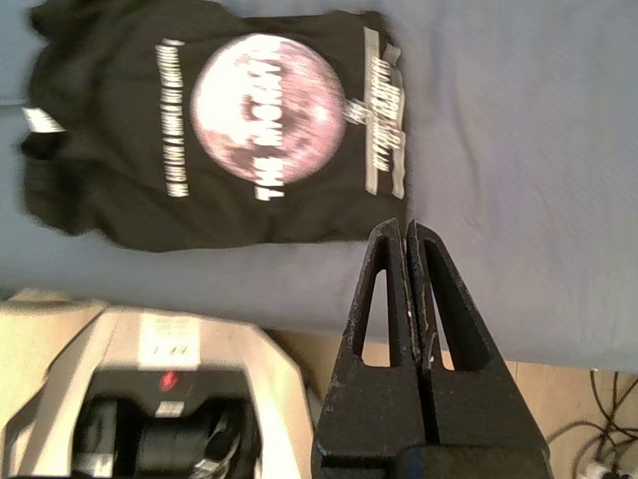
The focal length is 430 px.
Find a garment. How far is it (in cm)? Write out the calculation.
Pixel: (220, 138)
Opposite edges: (31, 125), (403, 125)
Size in the image = 403 - 31 = 372 px
Physical size ~ 33.5 cm
Depth = focal length * physical size / size in the image = 430 * 33.5 / 372 = 38.7 cm
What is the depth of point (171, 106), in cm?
40.5
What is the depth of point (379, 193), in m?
0.399
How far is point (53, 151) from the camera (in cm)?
37.8
